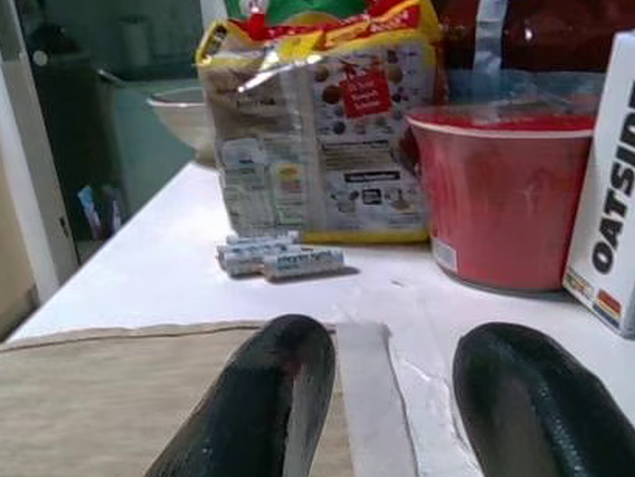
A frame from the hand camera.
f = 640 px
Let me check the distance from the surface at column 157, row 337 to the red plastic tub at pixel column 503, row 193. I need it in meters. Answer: 0.183
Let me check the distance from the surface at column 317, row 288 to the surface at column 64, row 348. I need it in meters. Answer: 0.136
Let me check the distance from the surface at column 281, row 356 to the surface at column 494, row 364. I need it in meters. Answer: 0.030
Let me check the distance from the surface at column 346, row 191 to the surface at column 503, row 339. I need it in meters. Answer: 0.315
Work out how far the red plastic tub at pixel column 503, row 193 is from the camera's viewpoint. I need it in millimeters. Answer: 305
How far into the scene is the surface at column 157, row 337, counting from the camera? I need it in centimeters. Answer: 30.3
